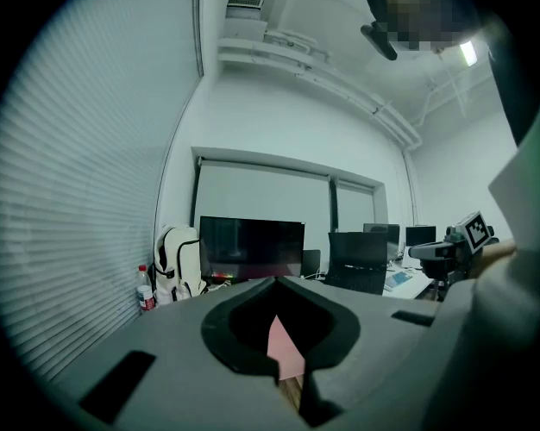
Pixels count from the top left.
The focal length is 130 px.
depth from camera for the white backpack at (x=178, y=263)
In inches, please.
19.2 in

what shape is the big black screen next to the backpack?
it's a wide rectangle.

Q: distance between the white backpack at (x=178, y=263) and the monitor at (x=252, y=246), in inches?
15.3 in

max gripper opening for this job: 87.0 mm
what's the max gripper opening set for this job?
the max gripper opening is set to 87.0 mm.

What's the depth to pixel (x=191, y=184), in inches?
40.3 in

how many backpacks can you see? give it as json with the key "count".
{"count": 1}

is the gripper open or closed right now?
the gripper looks open, with a gap between its jaws.

